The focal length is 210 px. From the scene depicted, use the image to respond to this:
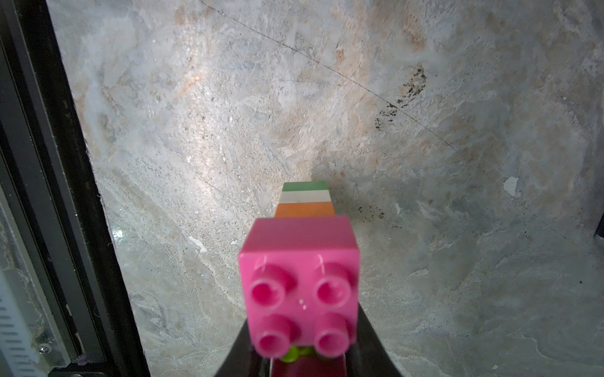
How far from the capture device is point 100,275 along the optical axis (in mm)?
224

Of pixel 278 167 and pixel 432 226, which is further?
pixel 432 226

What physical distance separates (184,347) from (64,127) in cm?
25.1

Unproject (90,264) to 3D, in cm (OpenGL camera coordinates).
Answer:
(-22.0, -7.4, -21.5)

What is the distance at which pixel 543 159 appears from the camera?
0.666 feet

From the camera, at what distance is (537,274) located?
0.243 meters

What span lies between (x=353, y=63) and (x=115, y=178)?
0.232 m

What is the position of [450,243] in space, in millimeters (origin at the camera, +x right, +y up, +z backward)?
(152, -58, -227)

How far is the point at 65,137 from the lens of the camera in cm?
18.8

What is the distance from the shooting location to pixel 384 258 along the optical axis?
0.230m

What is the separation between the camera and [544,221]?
223 mm

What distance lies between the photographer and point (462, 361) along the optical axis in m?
0.281

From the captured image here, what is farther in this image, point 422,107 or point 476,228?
point 476,228

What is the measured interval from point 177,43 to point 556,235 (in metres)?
0.406

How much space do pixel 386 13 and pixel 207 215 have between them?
224 mm

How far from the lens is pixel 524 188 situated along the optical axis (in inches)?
8.31

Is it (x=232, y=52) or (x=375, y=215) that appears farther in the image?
(x=375, y=215)
